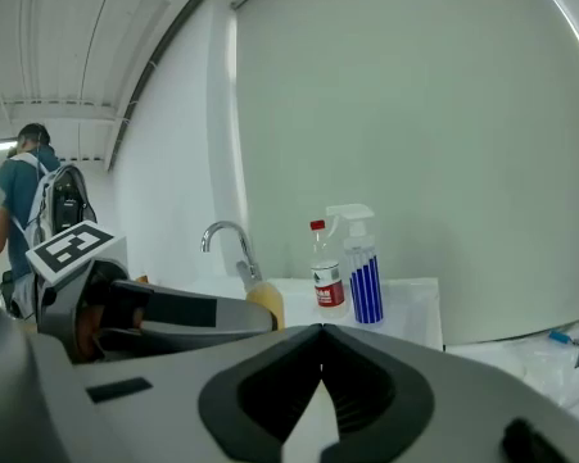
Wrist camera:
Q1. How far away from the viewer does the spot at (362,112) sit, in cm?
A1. Around 56.3 centimetres.

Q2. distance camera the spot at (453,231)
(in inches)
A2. The depth is 17.9 inches.

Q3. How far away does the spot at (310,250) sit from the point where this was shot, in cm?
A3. Somewhere near 76.9 centimetres.

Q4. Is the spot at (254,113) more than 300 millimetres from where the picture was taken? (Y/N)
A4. Y.

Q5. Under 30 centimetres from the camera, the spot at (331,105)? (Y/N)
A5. N.

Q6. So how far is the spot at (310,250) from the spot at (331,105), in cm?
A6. Approximately 56.3 centimetres.

